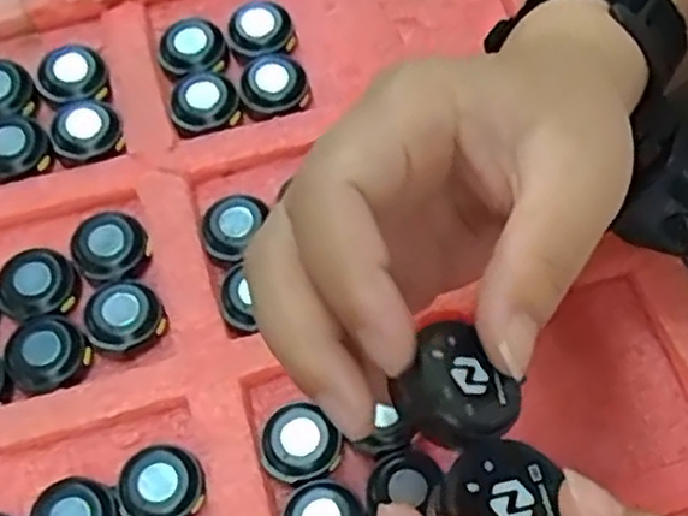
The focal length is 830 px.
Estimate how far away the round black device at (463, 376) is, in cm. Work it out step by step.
Endpoints: (418, 330), (504, 434)
Actual size ~ 3.0 cm
Size in pixels = sqrt((504 - 418)**2 + (434 - 330)**2) = 135 px
Depth = focal length * actual size / size in pixels = 830 * 3.0 / 135 = 18.4 cm
